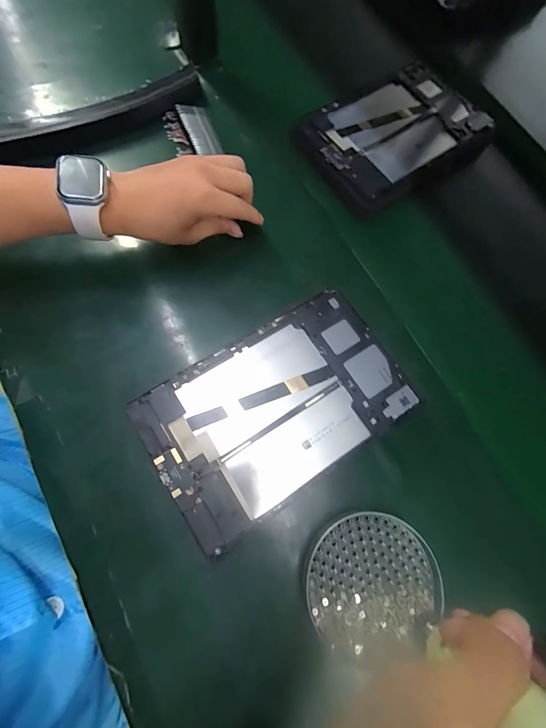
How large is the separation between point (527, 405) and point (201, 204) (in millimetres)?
482

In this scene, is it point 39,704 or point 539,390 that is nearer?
point 39,704

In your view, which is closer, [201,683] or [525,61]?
[201,683]

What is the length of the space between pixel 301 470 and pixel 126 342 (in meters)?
0.212

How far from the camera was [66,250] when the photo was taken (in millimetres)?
369

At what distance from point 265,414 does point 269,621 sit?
0.173 meters

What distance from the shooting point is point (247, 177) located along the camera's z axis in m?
0.333

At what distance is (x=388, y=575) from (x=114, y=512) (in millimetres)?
247

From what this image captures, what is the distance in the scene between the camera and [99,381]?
0.326 m

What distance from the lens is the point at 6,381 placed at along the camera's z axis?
1.049ft

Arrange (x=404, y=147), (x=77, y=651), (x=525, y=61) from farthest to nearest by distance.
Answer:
(x=525, y=61) > (x=404, y=147) > (x=77, y=651)

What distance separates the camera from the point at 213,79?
45.6cm

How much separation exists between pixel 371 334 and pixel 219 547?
0.239 meters

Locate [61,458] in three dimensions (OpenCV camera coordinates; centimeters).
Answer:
(-19.3, 8.7, 30.6)

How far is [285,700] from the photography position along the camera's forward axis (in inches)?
10.21

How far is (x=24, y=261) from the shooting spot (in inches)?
14.24

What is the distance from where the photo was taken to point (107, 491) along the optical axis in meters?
0.303

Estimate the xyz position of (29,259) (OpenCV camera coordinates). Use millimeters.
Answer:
(-262, -113, 362)

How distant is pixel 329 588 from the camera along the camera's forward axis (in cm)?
28.4

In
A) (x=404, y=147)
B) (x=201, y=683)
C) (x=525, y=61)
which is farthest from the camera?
(x=525, y=61)

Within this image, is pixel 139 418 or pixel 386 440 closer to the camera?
pixel 139 418

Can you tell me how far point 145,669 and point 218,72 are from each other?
664mm

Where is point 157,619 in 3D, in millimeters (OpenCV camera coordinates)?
(-98, 215, 283)
